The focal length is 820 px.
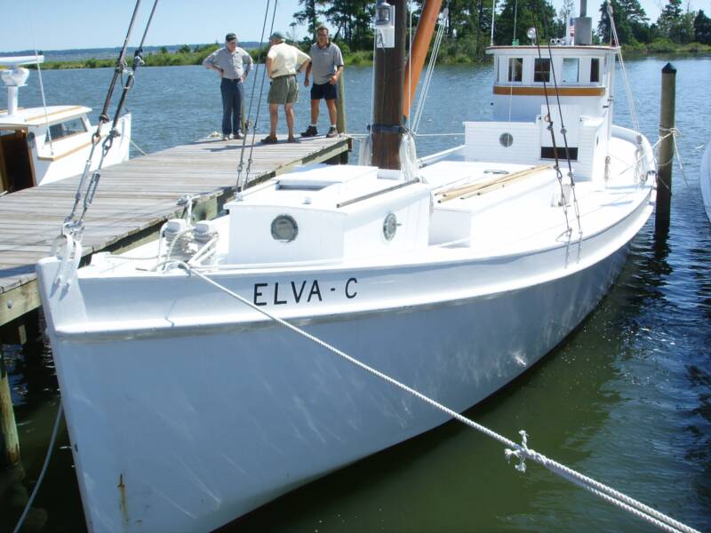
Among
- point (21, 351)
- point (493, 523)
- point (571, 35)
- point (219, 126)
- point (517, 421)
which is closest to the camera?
point (493, 523)

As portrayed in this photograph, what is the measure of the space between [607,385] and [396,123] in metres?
3.62

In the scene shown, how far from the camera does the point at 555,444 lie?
7500 millimetres

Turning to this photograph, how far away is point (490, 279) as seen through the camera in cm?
695

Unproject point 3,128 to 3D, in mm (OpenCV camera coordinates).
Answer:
(-5975, -2343, 13906)

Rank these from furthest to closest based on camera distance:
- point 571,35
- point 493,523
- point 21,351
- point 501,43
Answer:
point 501,43
point 571,35
point 21,351
point 493,523

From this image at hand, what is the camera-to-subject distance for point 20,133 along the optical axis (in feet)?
46.3

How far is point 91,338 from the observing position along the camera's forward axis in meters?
5.16

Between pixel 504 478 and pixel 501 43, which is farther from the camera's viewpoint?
pixel 501 43

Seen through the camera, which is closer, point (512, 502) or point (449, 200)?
point (512, 502)

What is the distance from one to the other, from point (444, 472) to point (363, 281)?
2070mm

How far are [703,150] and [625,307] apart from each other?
1234 cm

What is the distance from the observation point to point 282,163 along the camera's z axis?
435 inches

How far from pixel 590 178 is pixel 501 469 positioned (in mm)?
5180

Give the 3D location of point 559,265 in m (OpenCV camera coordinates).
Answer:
(1.97, -0.01, 7.91)

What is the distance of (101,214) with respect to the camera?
8.34m

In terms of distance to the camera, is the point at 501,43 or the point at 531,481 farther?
the point at 501,43

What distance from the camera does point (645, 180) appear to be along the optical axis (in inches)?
458

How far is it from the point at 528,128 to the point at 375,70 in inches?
160

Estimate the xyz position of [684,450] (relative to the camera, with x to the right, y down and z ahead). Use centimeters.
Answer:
(293, 164, 730)

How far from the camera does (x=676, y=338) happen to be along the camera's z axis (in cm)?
977

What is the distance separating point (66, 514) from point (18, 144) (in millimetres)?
9409

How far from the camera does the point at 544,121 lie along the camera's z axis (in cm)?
1077
